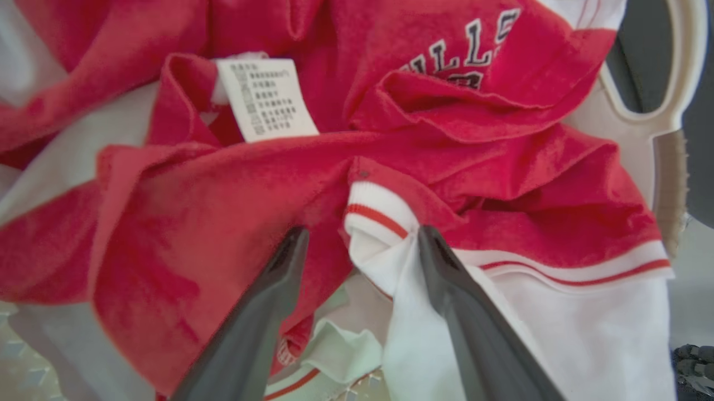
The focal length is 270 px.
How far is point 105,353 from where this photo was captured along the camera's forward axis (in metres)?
0.114

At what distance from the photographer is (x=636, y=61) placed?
0.272 meters

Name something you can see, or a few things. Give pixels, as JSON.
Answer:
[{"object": "white cuff", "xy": [379, 205]}, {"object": "paper label", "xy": [268, 101]}]

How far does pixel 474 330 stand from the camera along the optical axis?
0.219ft

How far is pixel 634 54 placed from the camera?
271 mm

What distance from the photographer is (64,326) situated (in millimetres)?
107

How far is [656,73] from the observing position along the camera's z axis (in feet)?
0.851

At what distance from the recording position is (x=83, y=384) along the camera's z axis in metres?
0.107
